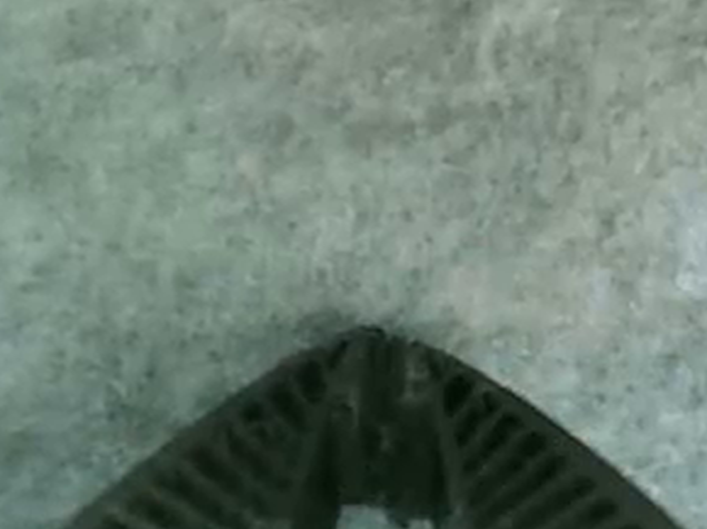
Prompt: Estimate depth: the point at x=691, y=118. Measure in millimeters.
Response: 147 mm

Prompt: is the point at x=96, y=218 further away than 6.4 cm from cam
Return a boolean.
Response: true

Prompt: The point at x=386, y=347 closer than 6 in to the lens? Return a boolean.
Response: true

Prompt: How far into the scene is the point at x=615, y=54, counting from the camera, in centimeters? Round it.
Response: 15 cm

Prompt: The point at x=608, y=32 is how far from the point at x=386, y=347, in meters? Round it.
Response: 0.06 m

